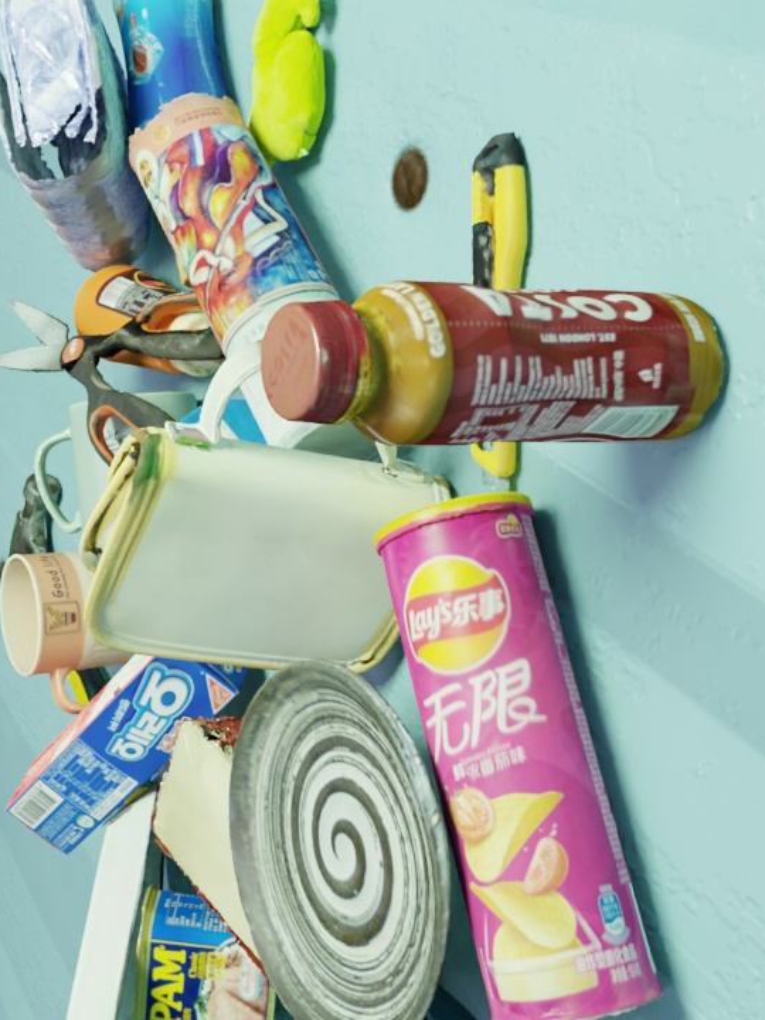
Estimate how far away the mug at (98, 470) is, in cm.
85.5
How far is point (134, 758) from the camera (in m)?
0.807
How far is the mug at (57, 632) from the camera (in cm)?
90.8
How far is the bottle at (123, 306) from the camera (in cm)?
84.8
